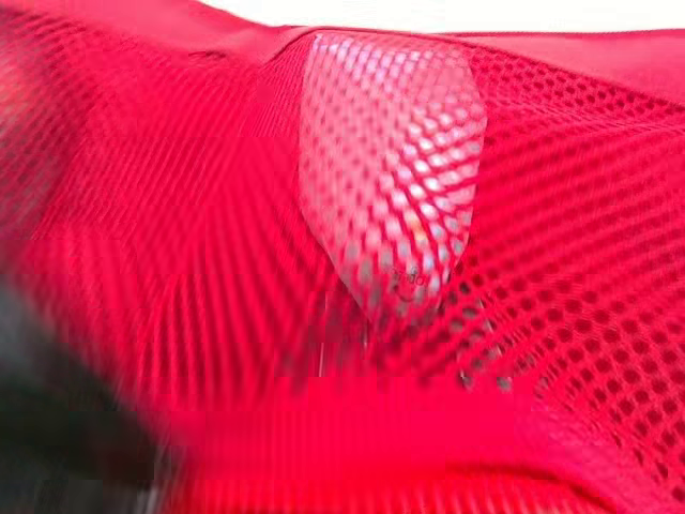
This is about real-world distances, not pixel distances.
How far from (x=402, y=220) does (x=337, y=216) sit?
0.039 ft

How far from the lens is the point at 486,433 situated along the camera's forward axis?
71mm

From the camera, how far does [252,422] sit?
7.3cm

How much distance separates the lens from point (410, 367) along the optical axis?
0.07m

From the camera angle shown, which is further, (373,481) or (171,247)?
(171,247)

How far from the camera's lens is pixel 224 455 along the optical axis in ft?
0.24

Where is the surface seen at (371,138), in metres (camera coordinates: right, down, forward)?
(0.005, -0.022, 0.077)

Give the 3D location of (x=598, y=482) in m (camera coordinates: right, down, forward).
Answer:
(0.044, 0.039, 0.071)

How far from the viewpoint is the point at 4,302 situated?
0.09 metres

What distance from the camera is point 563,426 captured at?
3.03 inches

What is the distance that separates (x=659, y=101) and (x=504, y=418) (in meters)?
0.07

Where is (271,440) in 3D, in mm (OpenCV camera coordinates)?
(-11, 29, 65)

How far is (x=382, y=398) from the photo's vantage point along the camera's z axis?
0.224ft

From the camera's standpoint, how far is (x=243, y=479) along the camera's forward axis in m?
0.07

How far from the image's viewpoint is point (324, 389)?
0.07m

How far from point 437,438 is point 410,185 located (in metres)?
0.04

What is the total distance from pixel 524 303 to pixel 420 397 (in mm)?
24

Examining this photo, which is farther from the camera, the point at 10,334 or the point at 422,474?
the point at 10,334
